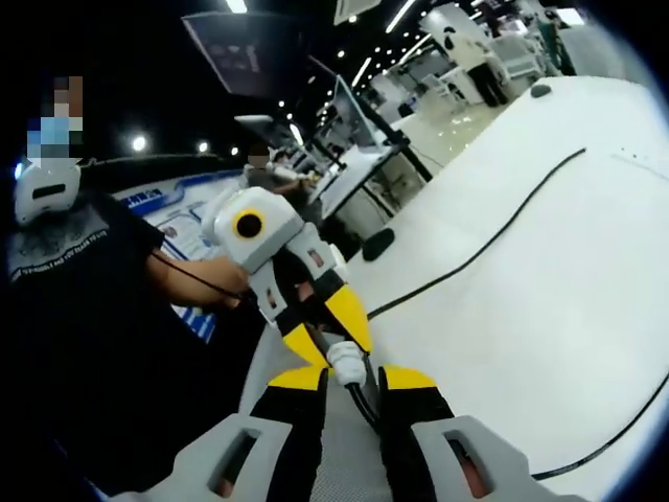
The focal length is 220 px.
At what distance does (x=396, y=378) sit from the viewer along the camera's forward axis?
8.9cm

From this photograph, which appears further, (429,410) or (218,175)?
(218,175)

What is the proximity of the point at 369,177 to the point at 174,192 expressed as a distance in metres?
2.65

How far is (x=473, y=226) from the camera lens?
34.3 cm

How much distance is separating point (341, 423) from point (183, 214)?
2658mm

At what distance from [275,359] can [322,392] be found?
0.25 m

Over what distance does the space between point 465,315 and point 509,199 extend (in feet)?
0.76

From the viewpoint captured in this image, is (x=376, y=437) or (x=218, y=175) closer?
(x=376, y=437)

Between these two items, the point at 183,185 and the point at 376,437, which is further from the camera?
the point at 183,185

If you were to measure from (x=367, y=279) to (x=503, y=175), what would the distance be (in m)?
0.38

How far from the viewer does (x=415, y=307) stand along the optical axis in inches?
13.17

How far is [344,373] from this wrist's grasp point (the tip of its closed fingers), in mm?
15

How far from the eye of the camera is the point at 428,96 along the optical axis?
3.82 m

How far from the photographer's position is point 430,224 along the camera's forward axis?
1.480 feet

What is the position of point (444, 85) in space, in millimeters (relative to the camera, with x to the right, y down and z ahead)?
(1790, -3114, 2720)

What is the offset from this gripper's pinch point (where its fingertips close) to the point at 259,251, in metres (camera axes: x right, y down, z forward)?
(-0.075, -0.069, 0.052)

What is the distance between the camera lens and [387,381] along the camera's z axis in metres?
0.09

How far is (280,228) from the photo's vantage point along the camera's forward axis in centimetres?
17.5

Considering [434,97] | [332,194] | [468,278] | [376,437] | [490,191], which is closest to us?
[376,437]

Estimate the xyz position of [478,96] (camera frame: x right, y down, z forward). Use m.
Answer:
(2.138, -2.606, 2.317)

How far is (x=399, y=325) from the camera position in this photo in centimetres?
33.4

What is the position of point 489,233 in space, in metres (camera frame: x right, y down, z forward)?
(0.235, -0.042, 0.302)

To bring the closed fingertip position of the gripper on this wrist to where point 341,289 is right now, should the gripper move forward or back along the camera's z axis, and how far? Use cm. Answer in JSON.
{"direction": "forward", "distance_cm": 5.5}

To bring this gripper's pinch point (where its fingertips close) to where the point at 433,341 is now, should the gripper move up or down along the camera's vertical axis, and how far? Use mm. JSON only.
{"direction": "down", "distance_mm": 48}

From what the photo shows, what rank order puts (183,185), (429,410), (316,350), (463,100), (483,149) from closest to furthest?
(429,410) < (316,350) < (483,149) < (183,185) < (463,100)

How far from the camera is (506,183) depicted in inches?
12.90

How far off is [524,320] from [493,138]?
537 mm
